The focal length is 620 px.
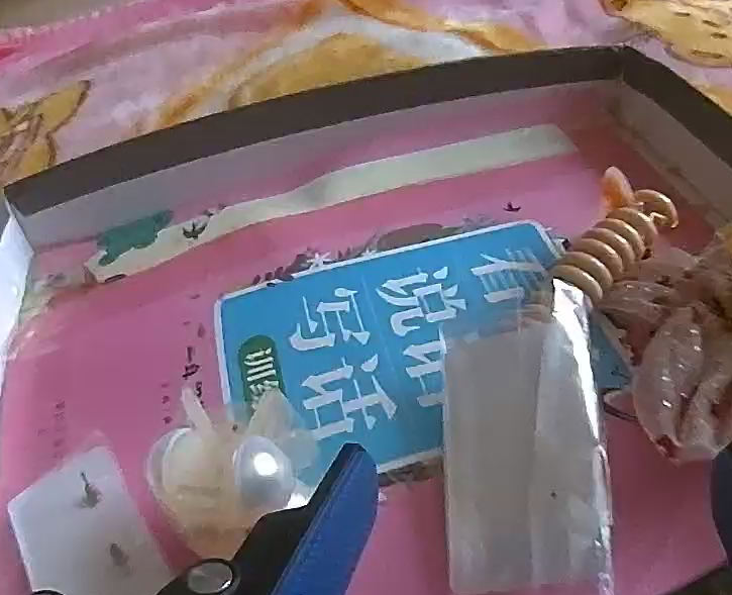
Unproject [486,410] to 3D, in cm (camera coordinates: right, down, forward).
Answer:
(3.0, 2.9, 15.4)

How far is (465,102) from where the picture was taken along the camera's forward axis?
0.883ft

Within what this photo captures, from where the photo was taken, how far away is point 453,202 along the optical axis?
24.4cm

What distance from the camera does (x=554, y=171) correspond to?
9.93 inches

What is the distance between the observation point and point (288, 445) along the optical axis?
13.7 cm

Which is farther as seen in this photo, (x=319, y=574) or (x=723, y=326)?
(x=723, y=326)

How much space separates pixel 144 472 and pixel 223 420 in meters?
0.030

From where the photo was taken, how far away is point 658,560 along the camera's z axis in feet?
0.429

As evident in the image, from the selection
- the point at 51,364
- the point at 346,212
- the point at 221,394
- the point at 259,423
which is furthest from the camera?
the point at 346,212

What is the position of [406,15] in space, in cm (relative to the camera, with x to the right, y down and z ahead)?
(2.0, -20.2, 41.7)

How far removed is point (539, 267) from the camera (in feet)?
0.681

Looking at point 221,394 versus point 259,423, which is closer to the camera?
point 259,423

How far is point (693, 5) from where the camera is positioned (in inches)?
15.77

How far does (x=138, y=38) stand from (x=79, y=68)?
5.4 centimetres

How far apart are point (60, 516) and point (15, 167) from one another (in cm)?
26.9

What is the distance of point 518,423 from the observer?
0.481 ft

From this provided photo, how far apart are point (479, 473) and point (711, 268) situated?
9.2 centimetres
